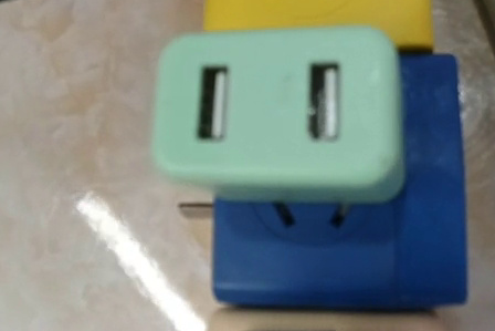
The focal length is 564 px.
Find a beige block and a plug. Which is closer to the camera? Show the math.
Beige block: at (327, 330), depth: about 12.0 cm
Plug: at (277, 109), depth: about 8.8 cm
Comparison: 8.8 < 12.0
Closer: plug
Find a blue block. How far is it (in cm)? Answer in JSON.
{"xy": [427, 205], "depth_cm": 12.1}
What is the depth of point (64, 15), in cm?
23.1
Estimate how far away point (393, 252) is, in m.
0.120
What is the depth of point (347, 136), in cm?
8.4
